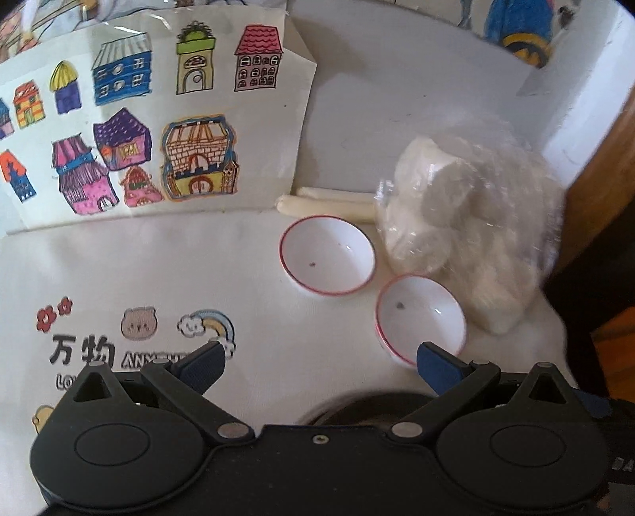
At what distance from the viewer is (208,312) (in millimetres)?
259

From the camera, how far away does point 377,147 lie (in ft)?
0.965

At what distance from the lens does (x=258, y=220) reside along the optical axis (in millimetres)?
322

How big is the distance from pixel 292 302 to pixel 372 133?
0.188 metres

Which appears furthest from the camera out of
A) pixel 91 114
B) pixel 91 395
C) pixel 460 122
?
pixel 460 122

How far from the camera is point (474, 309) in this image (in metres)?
0.274

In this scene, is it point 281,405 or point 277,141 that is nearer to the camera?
point 281,405

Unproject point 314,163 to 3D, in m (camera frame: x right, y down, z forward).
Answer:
(-0.007, -0.116, 0.300)

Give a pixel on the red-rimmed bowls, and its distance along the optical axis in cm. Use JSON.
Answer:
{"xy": [420, 315], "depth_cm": 28.6}

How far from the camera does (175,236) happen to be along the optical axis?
29.4 cm

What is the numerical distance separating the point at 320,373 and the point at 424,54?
11.90 inches

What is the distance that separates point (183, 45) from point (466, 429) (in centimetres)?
27.8

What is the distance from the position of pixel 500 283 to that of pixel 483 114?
189 millimetres

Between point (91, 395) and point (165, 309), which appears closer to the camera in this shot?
point (91, 395)

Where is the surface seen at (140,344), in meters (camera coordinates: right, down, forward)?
(-0.164, 0.065, 0.229)

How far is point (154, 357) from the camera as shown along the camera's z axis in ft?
0.741

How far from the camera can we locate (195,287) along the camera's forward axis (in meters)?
0.269

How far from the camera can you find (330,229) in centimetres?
29.8
